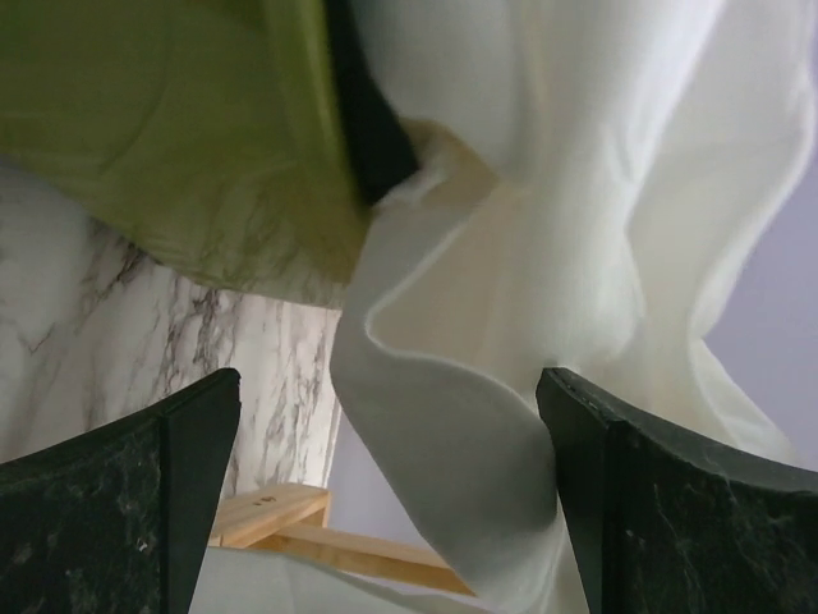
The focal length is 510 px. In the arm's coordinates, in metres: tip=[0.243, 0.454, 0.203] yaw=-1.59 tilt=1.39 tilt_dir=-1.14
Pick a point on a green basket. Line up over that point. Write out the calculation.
Green basket: at (166, 128)
Spot straight below the gripper: (388, 371)
Gap right in the picture ≈ 0.018 m, ignoring height (the point only appears left of the landing spot because of the viewpoint)
Gap up in the picture ≈ 0.065 m
Picture right, in the arm's axes = (cos(yaw), sin(yaw)) = (cos(-1.59), sin(-1.59)) = (-0.019, -1.000)
Picture up, in the arm's axes = (-sin(yaw), cos(yaw)) = (1.000, -0.019)
Move = gap right × picture right + gap up × picture up = 0.018 × (-0.019, -1.000) + 0.065 × (1.000, -0.019) = (0.065, -0.019) m
New position = tip + move = (0.243, 0.454) + (0.065, -0.019) = (0.308, 0.435) m
Distance to move = √(0.065² + (-0.019)²) = 0.068 m
Lined up already (within 0.02 m)? 0.068 ≥ 0.02, so no
